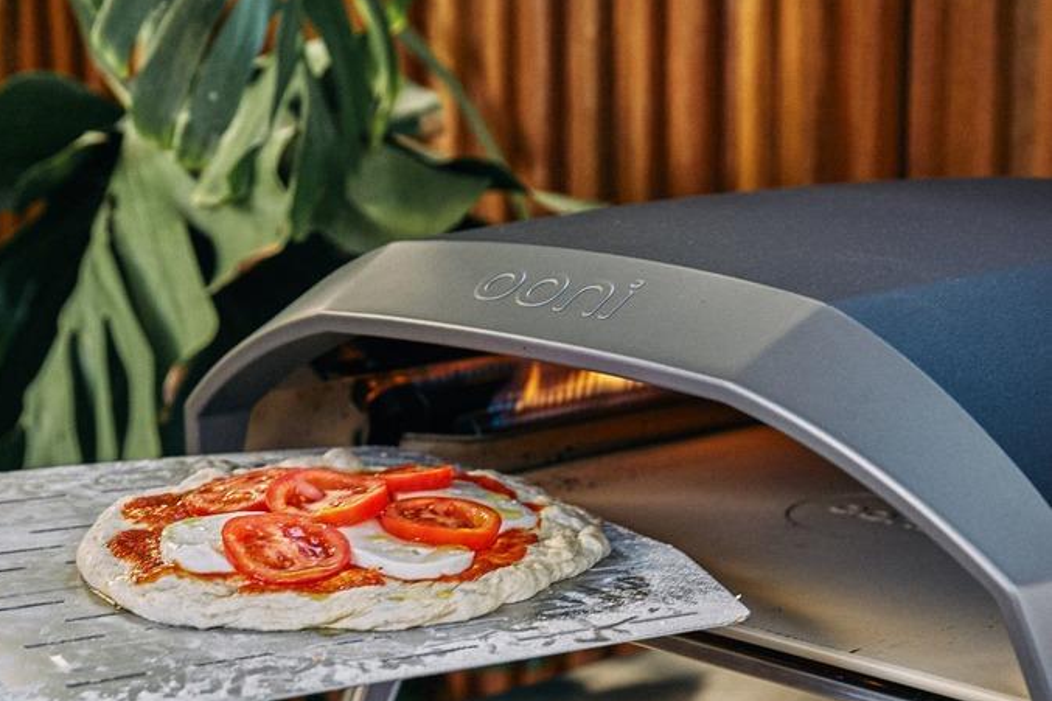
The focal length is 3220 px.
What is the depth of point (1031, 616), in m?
1.51
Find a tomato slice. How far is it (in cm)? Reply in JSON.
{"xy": [283, 547], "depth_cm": 177.5}
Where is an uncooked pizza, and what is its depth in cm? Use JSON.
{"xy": [334, 546], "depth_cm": 178.3}
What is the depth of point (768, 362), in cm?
159.6
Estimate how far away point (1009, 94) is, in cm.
248.0
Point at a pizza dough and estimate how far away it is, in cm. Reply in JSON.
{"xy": [334, 606], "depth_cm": 170.7}
